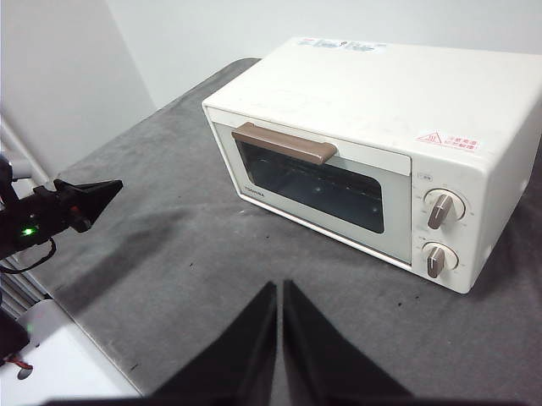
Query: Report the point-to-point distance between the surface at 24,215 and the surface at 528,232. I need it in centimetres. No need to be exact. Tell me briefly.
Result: I get 63 centimetres.
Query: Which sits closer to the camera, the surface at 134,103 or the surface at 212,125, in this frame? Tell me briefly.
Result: The surface at 212,125.
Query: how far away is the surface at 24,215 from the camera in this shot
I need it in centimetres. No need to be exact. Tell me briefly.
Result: It's 47 centimetres away.
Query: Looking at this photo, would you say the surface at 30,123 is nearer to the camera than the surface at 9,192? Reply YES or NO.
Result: NO
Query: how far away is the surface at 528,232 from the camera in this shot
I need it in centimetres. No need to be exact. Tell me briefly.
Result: Looks like 49 centimetres.
